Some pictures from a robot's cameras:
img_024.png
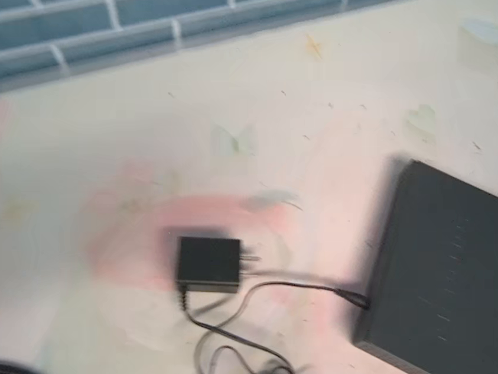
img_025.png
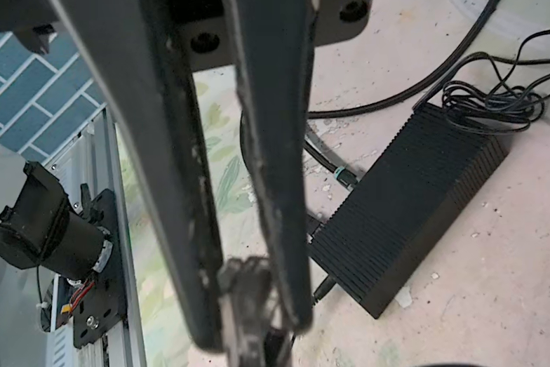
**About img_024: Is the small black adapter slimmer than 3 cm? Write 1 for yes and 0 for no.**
0

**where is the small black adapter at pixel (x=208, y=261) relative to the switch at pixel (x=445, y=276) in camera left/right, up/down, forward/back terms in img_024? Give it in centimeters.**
left: 18.4, up: 1.3, back: 1.4

